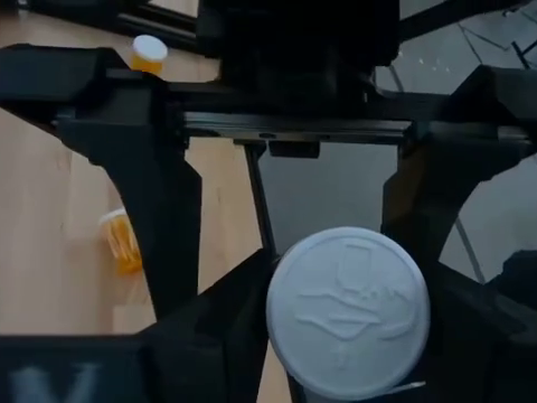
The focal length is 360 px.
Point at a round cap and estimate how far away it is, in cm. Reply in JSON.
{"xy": [346, 302], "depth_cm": 8.8}
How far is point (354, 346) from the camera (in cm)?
8.6
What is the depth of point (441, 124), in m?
0.124
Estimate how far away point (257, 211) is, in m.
0.562
